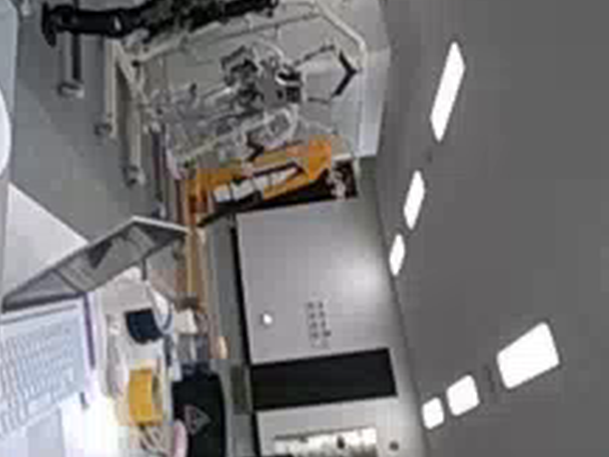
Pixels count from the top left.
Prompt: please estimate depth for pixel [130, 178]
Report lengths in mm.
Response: Pixel [130, 178] sits about 4172 mm away.

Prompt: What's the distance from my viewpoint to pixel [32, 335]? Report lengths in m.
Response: 0.812 m.

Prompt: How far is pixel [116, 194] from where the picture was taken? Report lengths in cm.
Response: Its depth is about 397.2 cm.

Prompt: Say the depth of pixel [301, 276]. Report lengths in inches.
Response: Close to 347.8 in.

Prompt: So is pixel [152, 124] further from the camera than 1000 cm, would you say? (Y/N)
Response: N

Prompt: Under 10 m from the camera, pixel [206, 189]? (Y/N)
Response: Y

